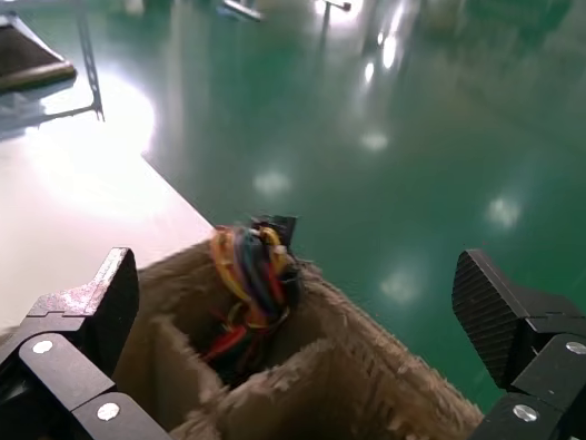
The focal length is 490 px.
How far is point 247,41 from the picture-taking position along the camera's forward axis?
318.1 centimetres

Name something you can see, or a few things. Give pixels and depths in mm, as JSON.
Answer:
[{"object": "box", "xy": [345, 389], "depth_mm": 312}]

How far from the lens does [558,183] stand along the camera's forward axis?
2.18 meters

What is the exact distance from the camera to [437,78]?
292.6cm

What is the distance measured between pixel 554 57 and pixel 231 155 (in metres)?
2.43

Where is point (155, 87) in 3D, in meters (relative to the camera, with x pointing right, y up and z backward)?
(-0.746, 0.713, -2.593)

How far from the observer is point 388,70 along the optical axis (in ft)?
9.70

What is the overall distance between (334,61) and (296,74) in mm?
323

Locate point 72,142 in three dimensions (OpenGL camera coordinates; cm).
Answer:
(-43.0, 15.2, -92.4)

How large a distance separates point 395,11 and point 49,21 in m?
2.50

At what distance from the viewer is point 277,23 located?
3495mm

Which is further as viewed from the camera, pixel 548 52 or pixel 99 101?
pixel 548 52

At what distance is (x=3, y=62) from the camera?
5.314ft

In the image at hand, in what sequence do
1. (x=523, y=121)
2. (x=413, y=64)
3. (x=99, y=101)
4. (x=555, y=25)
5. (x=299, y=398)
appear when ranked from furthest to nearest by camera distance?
(x=555, y=25), (x=413, y=64), (x=523, y=121), (x=99, y=101), (x=299, y=398)

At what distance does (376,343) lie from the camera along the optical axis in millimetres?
287

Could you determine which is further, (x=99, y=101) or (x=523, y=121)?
(x=523, y=121)

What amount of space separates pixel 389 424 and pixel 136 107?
237.4cm

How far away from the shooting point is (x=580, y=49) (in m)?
3.45
